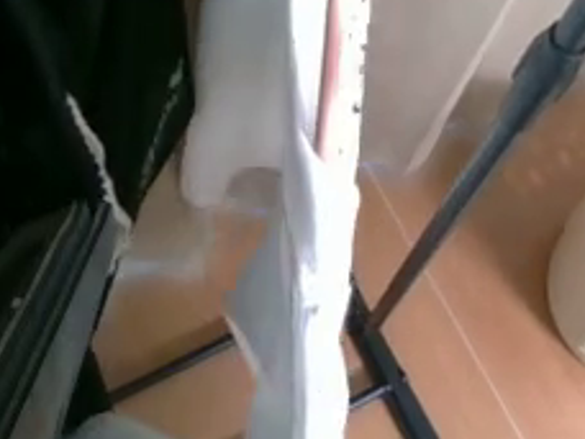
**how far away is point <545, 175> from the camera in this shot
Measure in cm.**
136.0cm

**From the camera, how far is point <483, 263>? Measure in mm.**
1299mm

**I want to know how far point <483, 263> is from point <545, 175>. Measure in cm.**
19.4cm

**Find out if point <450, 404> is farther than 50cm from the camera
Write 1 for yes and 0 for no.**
1

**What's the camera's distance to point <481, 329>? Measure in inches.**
49.5in

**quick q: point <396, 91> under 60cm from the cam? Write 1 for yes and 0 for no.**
0

